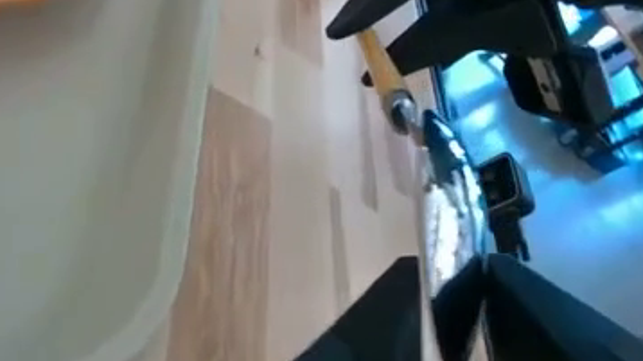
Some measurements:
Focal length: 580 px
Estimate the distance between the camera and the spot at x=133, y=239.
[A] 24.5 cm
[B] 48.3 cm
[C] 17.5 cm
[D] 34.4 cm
A
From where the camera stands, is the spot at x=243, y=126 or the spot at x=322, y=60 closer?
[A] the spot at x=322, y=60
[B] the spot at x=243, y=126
B
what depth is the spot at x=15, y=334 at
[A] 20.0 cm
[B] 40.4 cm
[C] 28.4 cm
A
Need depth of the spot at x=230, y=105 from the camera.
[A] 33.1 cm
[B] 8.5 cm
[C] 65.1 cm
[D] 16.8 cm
A
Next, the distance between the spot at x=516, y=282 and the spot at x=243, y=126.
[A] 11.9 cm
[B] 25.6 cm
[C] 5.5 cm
B
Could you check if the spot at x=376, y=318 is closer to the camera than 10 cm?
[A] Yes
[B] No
A
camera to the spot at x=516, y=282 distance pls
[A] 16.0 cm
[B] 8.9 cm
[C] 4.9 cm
B
